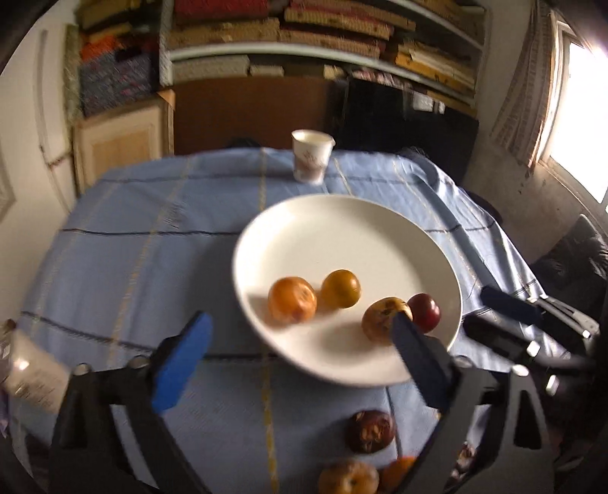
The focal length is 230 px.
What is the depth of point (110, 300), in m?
0.198
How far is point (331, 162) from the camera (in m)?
0.479
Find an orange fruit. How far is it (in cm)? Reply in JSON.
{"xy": [291, 310], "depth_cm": 18.8}
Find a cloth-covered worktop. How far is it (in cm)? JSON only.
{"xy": [133, 247], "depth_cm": 25.8}
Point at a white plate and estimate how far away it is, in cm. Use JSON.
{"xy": [342, 227], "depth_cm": 31.9}
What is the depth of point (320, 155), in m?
0.374
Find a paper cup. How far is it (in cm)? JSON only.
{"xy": [312, 155], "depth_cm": 37.0}
